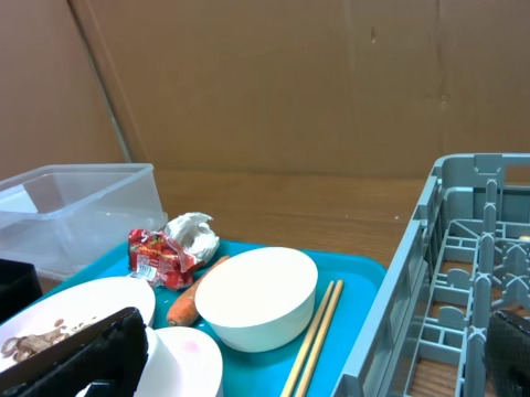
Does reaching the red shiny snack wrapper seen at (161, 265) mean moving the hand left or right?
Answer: left
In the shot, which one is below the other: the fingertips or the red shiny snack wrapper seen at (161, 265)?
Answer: the fingertips
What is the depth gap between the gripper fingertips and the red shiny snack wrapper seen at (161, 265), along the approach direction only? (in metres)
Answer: 0.305 metres
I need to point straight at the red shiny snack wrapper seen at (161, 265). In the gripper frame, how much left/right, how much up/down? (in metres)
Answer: left: 0.197 metres, down: 0.197 metres
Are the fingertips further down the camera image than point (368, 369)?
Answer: no
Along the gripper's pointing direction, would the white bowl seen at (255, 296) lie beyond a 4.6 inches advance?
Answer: yes
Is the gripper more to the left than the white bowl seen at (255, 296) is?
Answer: no
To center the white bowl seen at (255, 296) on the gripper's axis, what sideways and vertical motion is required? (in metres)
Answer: left: 0.058 metres, down: 0.159 metres
